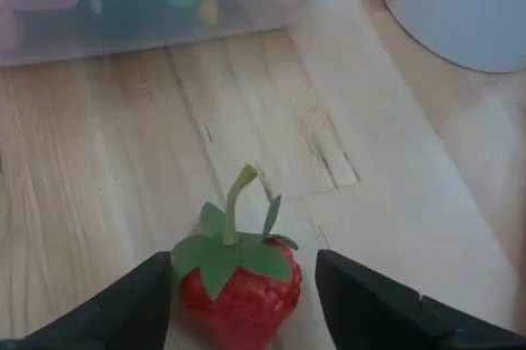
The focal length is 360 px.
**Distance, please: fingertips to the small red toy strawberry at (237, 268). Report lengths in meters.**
0.022

